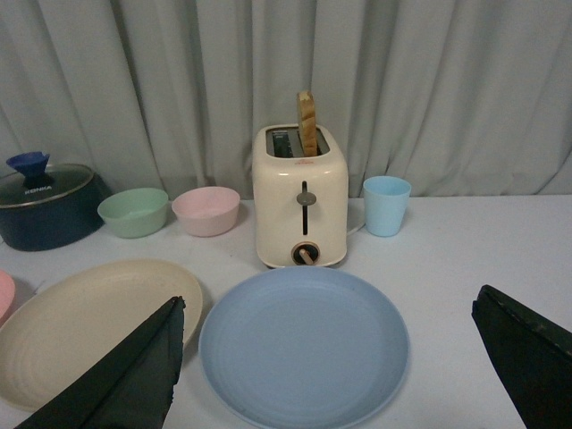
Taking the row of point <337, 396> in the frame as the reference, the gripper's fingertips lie above it.
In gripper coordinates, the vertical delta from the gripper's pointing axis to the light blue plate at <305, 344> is 257 mm down.
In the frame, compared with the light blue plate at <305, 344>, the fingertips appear higher.
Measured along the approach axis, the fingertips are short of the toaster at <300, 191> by 332 mm.
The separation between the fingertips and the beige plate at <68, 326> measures 445 mm.
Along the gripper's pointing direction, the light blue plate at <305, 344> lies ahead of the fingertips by 203 mm.
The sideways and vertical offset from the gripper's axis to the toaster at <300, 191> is 9 mm right and 126 mm down.
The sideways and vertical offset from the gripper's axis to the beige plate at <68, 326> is 276 mm left and 261 mm down.
